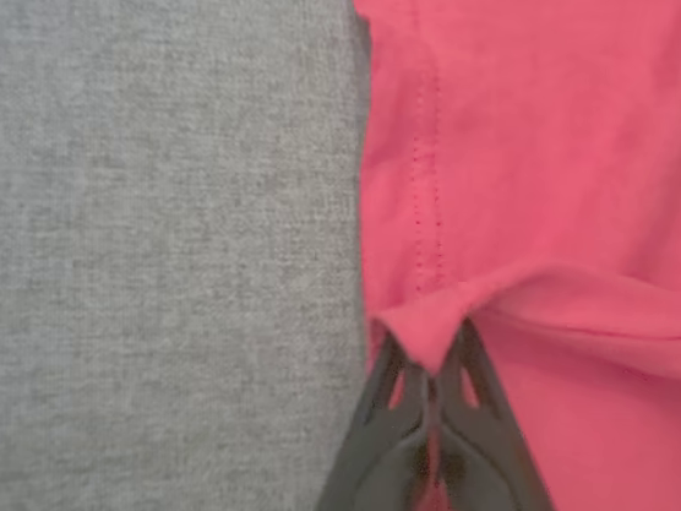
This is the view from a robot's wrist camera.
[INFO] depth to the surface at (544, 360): 12.0 centimeters
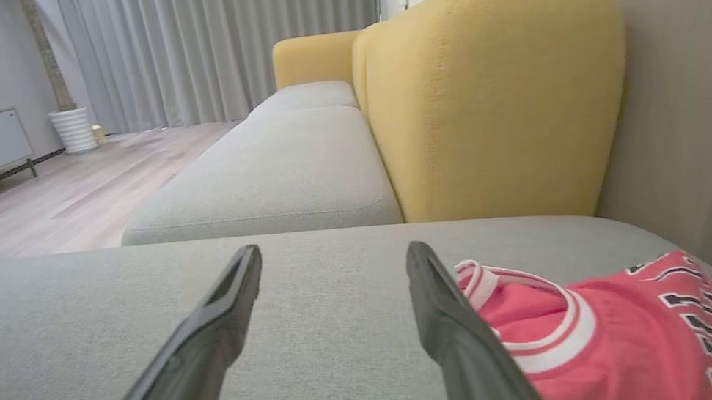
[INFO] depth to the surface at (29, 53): 284.7 centimeters
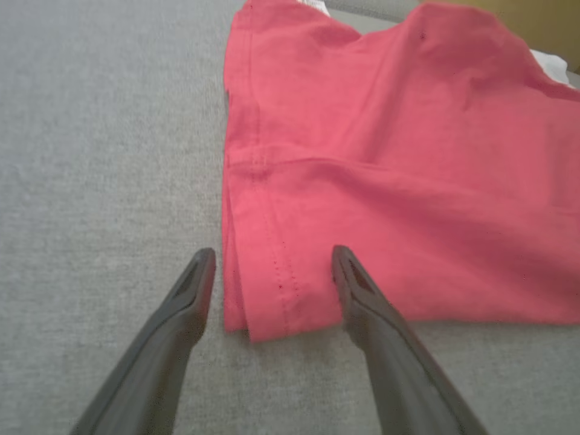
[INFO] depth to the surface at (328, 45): 22.3 centimeters
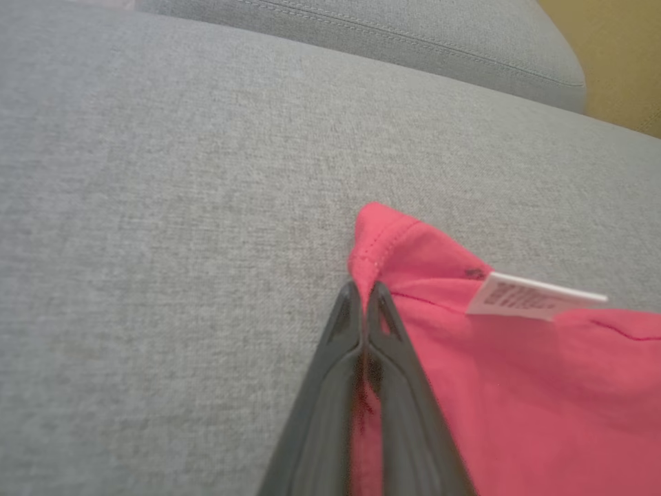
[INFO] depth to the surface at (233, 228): 11.1 centimeters
